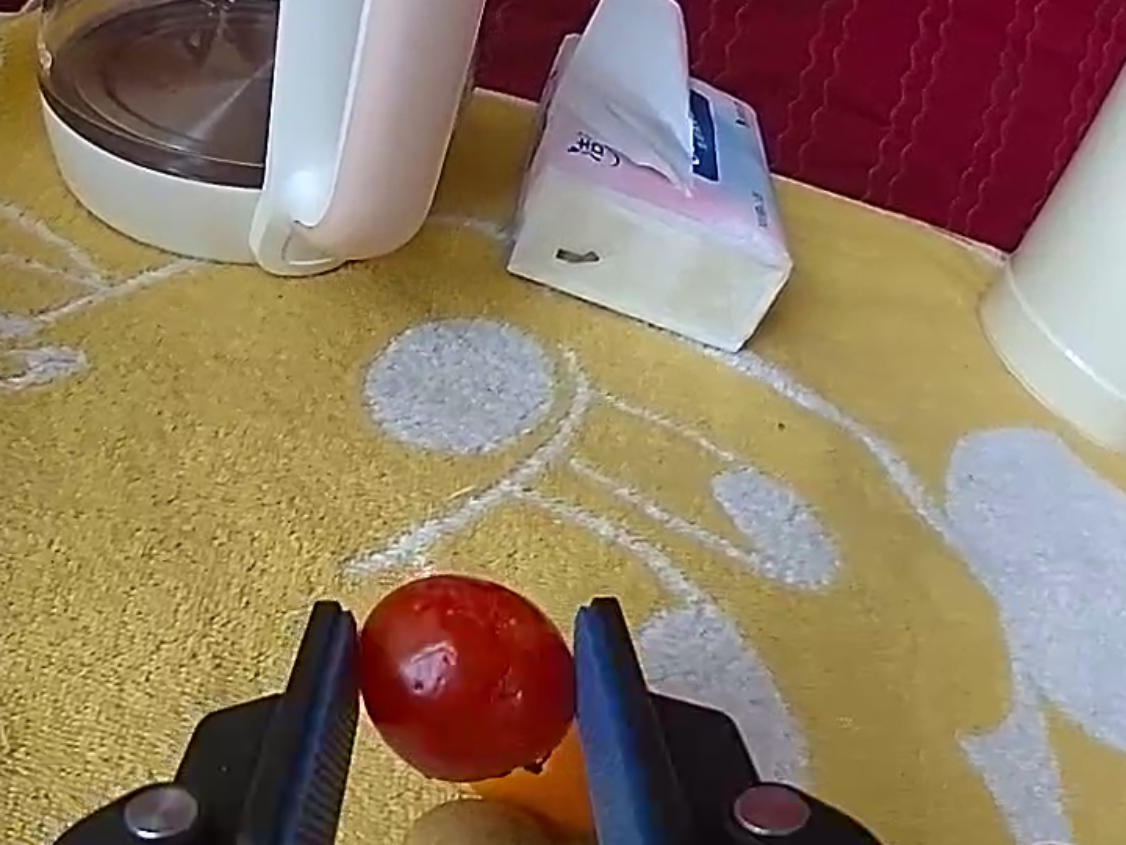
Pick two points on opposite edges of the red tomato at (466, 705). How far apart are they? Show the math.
True size ≈ 2.7 cm
Endpoints: (466, 576), (466, 780)
Apparent size = 780 − 576 = 204 px
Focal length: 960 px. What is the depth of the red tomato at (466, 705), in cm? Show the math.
Distance from the camera = focal length × true size ÷ apparent size = 960 × 2.7 ÷ 204 = 12.7 cm
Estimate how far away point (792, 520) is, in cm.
26.5
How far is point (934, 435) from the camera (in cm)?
33.3
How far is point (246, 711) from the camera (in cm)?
9.7
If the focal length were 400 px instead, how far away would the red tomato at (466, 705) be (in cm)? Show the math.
Distance from the camera = focal length × true size ÷ apparent size = 400 × 2.7 ÷ 204 = 5.3 cm
